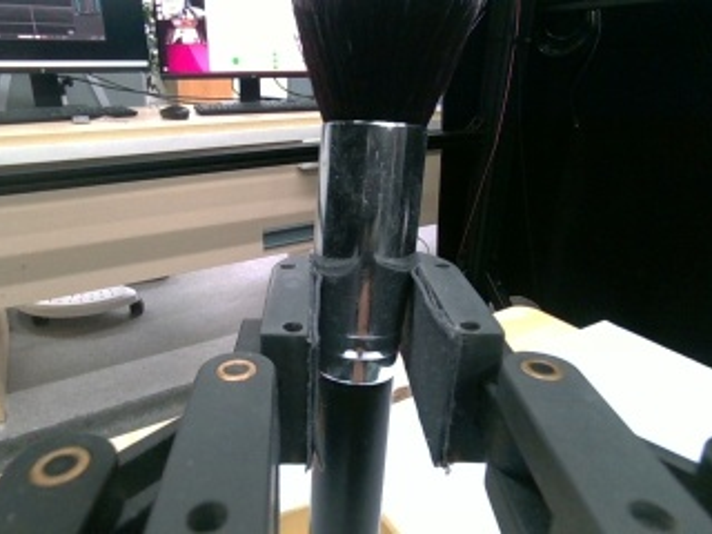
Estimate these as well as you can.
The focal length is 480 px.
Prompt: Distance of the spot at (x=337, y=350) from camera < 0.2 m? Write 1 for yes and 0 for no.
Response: 1

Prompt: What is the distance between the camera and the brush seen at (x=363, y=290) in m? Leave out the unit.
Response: 0.094

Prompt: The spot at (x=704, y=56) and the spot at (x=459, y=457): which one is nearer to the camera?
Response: spot at (x=459, y=457)

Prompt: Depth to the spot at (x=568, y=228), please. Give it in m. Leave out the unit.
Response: 1.421

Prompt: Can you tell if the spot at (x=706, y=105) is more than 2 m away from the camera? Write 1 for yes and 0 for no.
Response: 0

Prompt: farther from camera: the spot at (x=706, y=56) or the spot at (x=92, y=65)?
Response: spot at (x=92, y=65)

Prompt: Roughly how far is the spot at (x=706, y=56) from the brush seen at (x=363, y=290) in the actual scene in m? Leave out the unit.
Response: 1.279

